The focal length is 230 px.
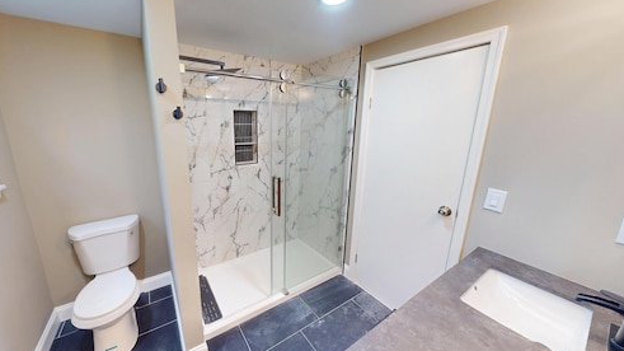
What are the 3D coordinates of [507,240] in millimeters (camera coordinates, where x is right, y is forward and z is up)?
(1065, 1526, -368)

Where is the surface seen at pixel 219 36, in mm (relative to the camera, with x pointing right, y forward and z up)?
(-759, 1656, 1092)

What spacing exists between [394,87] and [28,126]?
2623 mm

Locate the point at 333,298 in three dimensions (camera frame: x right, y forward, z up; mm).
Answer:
(139, 2186, -1120)

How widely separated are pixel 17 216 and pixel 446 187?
2.86 meters

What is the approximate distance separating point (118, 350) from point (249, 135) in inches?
79.3

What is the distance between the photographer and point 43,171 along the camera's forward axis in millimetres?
1321

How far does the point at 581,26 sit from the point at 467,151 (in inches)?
27.1

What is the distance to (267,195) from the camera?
8.65 ft

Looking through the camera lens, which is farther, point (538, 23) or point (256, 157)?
point (256, 157)

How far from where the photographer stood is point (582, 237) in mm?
1321

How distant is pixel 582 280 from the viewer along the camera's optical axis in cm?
134

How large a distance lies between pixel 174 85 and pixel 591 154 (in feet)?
6.47

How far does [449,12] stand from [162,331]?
2948 mm

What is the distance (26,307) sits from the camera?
1175 millimetres

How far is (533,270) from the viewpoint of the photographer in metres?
1.43

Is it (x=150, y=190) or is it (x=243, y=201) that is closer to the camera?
(x=150, y=190)

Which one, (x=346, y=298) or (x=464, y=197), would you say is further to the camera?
(x=346, y=298)

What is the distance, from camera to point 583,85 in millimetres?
1246

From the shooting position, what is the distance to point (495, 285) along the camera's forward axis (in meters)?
1.39

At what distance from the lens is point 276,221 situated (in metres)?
2.48
